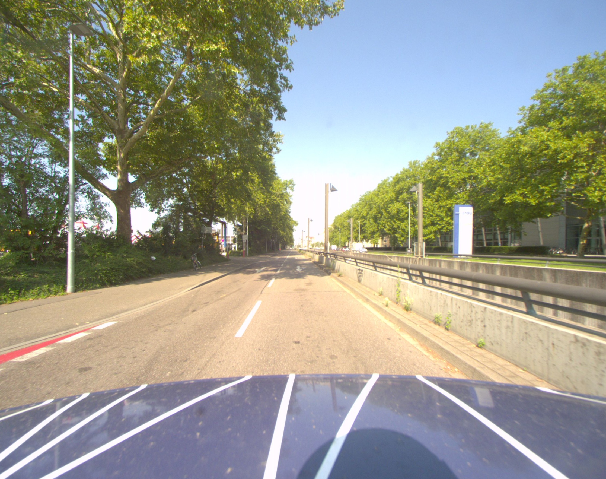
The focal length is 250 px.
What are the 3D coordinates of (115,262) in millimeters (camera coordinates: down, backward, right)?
(953, -9873, -7793)

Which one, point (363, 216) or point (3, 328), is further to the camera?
point (363, 216)

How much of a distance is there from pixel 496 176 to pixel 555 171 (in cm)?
531

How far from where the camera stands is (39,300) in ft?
22.7

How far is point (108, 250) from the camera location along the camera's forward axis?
10439 mm

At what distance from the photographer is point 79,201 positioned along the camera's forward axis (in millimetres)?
9957

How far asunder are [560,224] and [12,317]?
205ft

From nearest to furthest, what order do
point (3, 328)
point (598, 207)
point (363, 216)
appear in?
1. point (3, 328)
2. point (598, 207)
3. point (363, 216)

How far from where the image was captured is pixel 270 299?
819cm

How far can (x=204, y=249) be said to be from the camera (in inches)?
812

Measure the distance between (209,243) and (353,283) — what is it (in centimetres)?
1616

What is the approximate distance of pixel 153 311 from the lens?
6685mm

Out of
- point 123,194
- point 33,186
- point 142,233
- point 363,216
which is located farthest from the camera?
point 363,216

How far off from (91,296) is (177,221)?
12373 millimetres

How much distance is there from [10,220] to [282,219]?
59.1 m

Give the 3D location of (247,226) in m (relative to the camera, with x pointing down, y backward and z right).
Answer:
(-2.16, -43.03, -9.82)

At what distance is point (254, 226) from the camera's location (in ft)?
157

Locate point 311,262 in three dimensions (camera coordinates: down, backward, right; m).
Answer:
(2.46, -26.38, 0.92)

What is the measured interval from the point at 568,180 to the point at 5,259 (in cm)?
3172

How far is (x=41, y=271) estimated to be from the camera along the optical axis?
8212mm

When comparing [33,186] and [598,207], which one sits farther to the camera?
[598,207]

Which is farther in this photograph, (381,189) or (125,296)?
(381,189)

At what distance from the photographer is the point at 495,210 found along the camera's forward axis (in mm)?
30332
